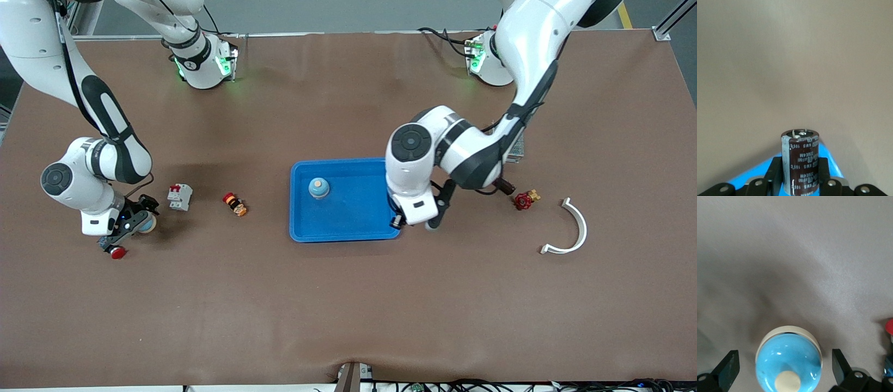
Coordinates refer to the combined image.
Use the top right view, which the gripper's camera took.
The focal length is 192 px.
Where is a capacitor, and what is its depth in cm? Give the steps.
Position in the image: (800, 162)
Opposite edges: (782, 163), (817, 163)
Size in pixels = 817 - 782 = 35 px
Actual size ≈ 2.7 cm
Distance from the camera = focal length * actual size / size in pixels = 192 * 2.7 / 35 = 14.8 cm
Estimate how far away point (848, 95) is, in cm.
31.8
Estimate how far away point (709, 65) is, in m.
0.316
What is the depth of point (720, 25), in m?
0.314
